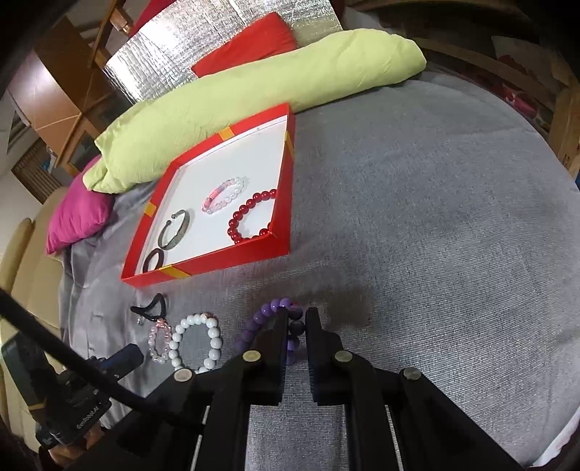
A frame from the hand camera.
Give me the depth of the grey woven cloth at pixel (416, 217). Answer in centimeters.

Roughly 15.3 centimetres

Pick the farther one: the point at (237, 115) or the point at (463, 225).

The point at (237, 115)

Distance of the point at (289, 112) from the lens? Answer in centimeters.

Roughly 27.8 centimetres

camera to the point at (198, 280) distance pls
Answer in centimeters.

Roughly 21.2 centimetres

